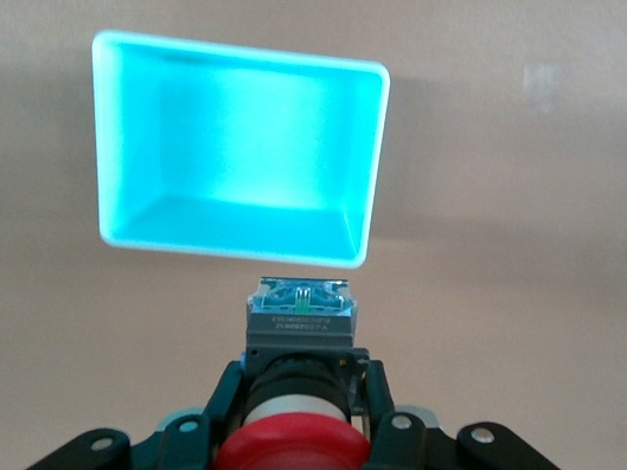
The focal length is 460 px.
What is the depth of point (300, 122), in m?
0.295
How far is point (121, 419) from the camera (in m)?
0.362
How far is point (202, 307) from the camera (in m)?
0.335
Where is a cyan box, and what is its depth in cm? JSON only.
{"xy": [238, 152], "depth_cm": 30.0}
